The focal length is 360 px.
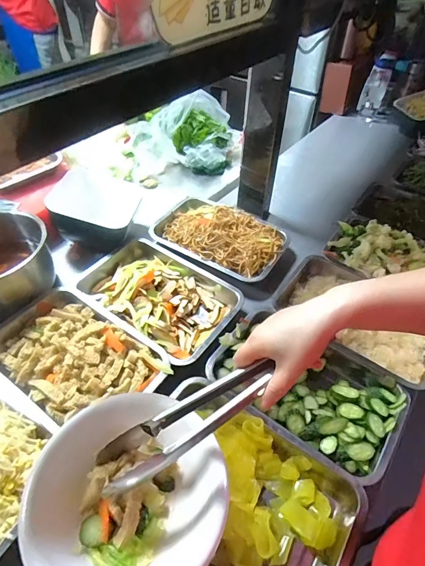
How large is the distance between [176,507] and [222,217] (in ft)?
1.887

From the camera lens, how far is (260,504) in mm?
502

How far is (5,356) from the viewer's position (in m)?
0.614

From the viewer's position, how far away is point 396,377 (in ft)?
1.947

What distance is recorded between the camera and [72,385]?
0.572 meters

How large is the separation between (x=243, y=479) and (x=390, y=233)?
605 mm

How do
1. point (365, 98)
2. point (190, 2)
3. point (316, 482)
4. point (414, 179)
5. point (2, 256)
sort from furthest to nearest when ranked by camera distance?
point (365, 98)
point (414, 179)
point (2, 256)
point (316, 482)
point (190, 2)

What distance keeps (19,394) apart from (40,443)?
8.4 centimetres

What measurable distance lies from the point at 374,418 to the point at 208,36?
609mm

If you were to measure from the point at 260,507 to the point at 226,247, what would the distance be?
18.79 inches

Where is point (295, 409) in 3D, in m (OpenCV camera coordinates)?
(0.130, 0.200, 0.569)

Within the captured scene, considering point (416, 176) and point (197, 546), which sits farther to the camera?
point (416, 176)

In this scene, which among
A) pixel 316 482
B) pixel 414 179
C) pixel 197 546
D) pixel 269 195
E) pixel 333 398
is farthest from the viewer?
pixel 414 179

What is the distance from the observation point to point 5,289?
0.651 m

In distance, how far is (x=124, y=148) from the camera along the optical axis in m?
1.077

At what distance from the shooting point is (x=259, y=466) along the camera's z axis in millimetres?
528

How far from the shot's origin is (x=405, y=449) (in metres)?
1.055

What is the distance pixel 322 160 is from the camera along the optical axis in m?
1.279

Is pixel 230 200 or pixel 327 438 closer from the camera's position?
pixel 327 438

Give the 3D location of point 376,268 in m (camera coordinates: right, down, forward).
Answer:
(0.341, -0.030, 0.750)

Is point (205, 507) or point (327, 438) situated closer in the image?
point (205, 507)

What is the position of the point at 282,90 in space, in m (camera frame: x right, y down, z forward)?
(0.141, -0.387, 0.723)

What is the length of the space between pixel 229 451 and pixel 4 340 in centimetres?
43.9
